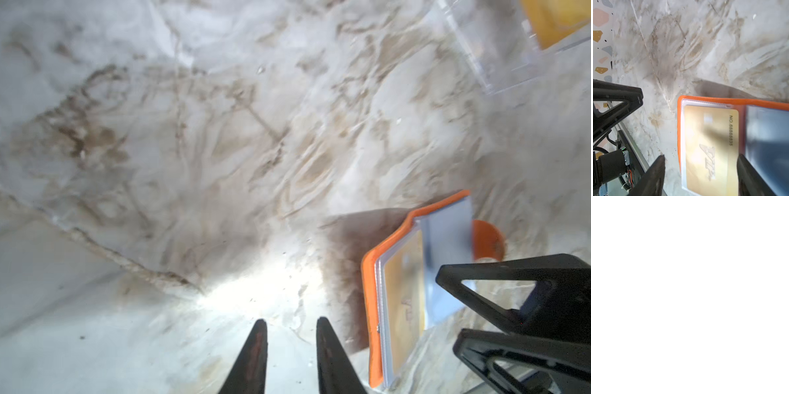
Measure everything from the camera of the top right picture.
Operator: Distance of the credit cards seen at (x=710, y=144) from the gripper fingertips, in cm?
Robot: 2.2 centimetres
